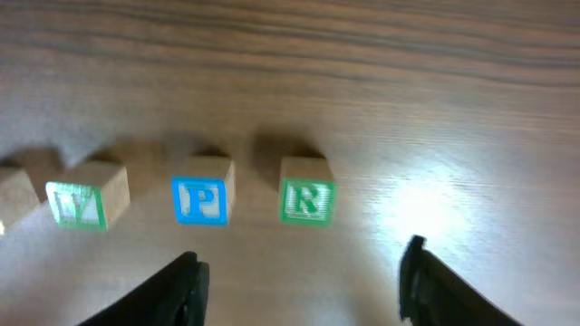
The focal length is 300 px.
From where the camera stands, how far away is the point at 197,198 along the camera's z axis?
16.8cm

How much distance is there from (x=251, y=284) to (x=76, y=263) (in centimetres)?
13.9

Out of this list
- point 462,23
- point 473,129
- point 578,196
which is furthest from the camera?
point 578,196

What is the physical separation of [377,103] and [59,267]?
0.885ft

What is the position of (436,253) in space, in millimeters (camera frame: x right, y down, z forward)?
(115, 70, 226)

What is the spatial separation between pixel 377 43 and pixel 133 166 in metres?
0.169

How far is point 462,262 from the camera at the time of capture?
0.230 m

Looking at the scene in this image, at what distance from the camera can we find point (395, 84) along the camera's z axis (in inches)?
6.75

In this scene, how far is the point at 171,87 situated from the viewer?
171 millimetres

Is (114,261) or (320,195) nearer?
(320,195)

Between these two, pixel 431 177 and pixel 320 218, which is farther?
pixel 431 177

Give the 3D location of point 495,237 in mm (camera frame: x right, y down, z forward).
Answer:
(157, 57, 220)

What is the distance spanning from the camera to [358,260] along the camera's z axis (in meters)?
0.229

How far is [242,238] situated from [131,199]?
82 mm

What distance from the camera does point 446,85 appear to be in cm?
17.2

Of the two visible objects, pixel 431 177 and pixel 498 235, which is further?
pixel 498 235

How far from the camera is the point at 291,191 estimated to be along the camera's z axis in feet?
0.546

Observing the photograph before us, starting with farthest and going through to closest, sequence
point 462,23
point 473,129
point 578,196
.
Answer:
1. point 578,196
2. point 473,129
3. point 462,23

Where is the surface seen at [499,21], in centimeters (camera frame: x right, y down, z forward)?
(11.5, -7.6, 15.7)

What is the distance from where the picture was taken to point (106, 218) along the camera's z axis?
0.174 meters

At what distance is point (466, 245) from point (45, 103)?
303mm

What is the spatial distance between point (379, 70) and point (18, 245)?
0.943ft

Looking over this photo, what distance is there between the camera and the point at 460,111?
17.8 centimetres
